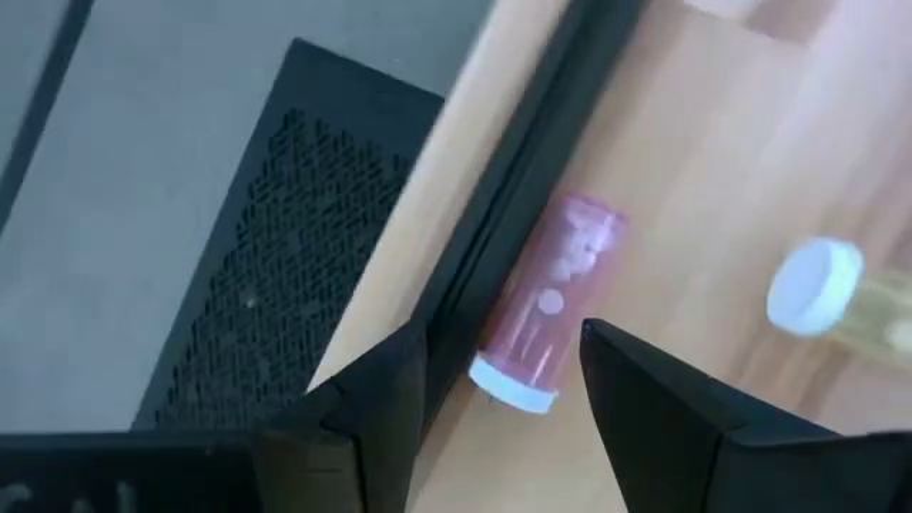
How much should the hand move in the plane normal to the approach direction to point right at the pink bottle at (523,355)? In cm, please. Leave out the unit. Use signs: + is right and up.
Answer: [1.1, -2.7]
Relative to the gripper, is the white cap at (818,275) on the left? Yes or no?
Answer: No
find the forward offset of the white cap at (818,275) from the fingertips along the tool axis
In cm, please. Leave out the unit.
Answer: 1.4
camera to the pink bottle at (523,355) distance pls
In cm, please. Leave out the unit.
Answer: 15.4
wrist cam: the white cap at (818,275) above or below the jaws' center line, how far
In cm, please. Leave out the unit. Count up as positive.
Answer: 1.1
